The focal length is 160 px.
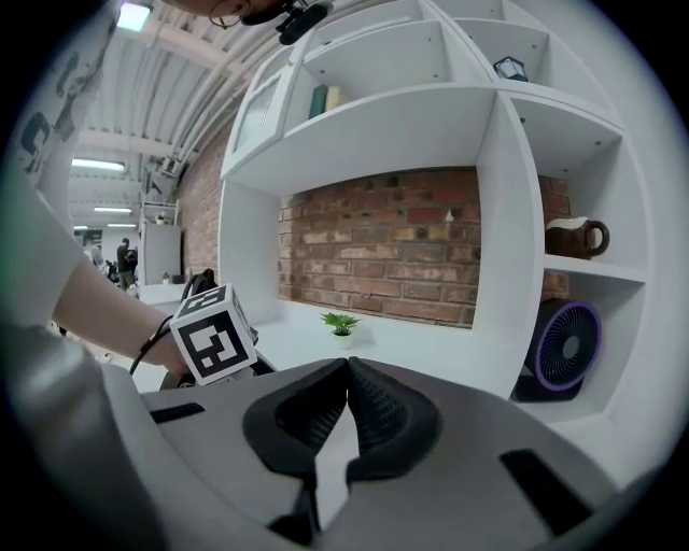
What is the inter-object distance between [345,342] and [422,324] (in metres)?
0.22

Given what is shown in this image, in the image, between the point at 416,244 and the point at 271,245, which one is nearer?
the point at 416,244

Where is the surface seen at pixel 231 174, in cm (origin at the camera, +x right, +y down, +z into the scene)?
(-36.9, -32.1, 41.4)

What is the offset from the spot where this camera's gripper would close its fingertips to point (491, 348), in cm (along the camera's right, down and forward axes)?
(27.2, 8.3, 11.6)

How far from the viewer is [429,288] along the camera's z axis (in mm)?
477

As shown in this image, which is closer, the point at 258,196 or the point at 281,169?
the point at 281,169

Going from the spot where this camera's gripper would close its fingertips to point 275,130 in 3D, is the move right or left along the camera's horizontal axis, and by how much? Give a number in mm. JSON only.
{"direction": "left", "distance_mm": 151}

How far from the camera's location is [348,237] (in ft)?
1.94

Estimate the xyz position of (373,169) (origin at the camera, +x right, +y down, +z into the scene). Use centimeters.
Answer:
(7.9, -30.8, 42.8)

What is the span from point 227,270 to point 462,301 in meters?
0.77

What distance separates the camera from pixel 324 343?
0.47m

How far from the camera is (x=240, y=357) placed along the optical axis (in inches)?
5.25

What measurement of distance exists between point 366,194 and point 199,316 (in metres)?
0.58

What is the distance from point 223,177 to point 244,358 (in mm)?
589

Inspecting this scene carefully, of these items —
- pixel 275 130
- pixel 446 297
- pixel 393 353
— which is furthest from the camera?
pixel 446 297

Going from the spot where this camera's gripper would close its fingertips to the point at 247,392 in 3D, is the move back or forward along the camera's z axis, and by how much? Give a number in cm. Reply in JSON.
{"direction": "back", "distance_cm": 5.3}

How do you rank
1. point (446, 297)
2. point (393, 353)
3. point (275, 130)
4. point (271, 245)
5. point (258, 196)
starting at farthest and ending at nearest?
point (271, 245) > point (258, 196) > point (446, 297) > point (393, 353) > point (275, 130)

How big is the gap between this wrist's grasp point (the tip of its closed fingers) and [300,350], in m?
0.38

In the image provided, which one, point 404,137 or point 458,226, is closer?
point 404,137

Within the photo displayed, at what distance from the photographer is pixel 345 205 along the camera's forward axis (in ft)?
1.93

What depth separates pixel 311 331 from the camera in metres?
0.55

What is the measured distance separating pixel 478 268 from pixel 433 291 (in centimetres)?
15.5

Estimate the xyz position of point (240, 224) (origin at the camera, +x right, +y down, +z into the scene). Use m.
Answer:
(-0.376, -0.177, 0.508)

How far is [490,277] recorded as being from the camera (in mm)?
271

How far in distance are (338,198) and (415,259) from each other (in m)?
0.37

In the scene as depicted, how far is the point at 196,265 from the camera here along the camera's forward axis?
57.95 inches

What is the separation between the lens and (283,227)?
746 mm
